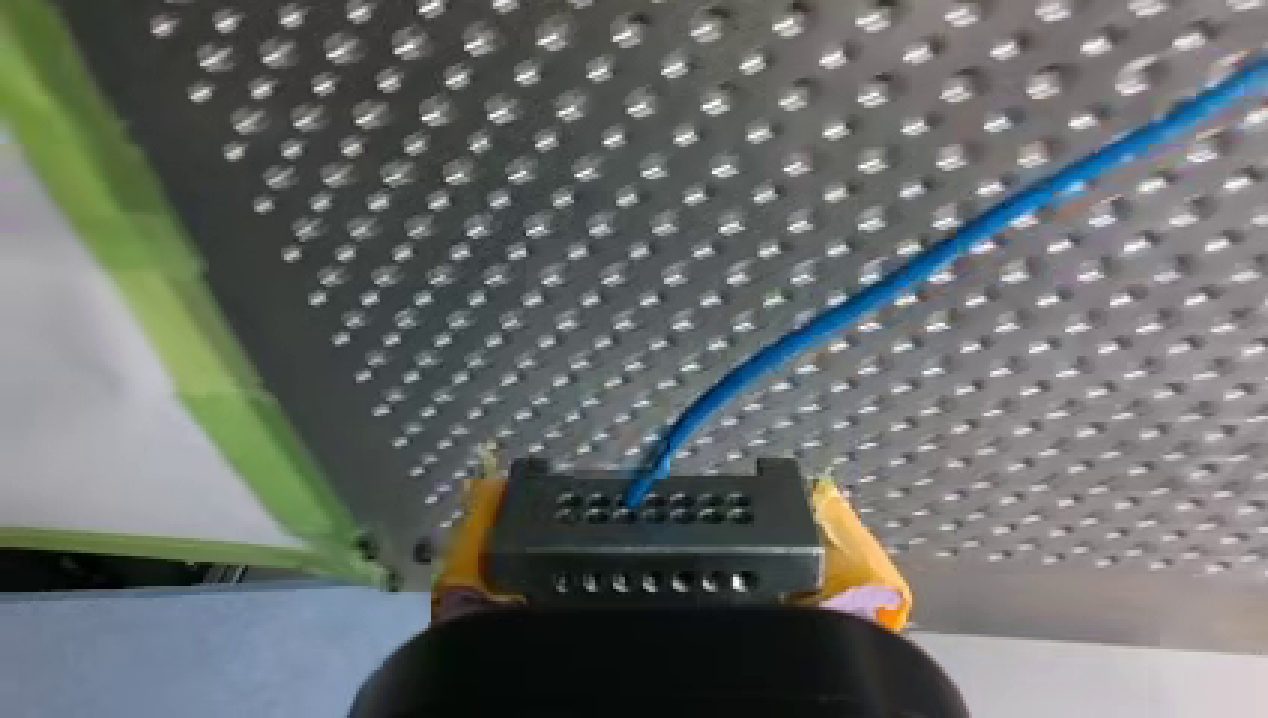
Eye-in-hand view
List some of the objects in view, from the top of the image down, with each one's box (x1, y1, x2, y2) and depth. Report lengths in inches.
- perforated metal sheet: [63, 0, 1268, 586]; 11.3 in
- green tape: [0, 0, 383, 580]; 11.2 in

